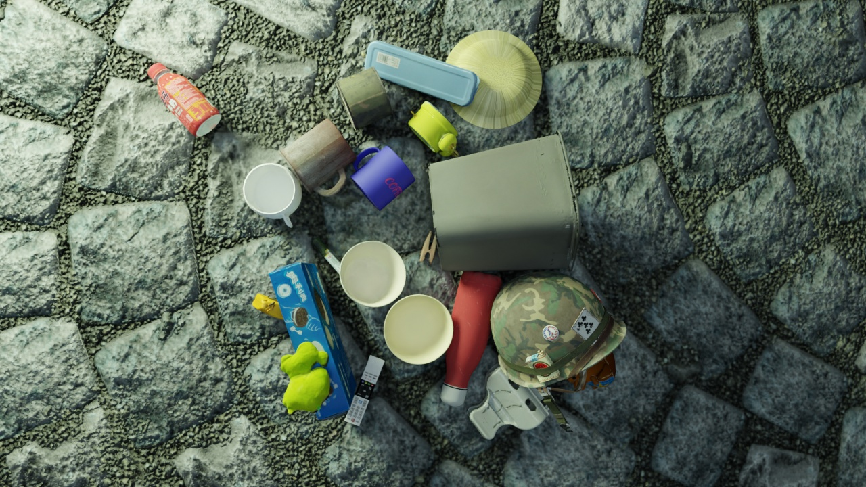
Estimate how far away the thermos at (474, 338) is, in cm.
109.3
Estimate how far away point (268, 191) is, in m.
1.050
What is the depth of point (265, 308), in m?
1.063
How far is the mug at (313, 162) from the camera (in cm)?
107.6
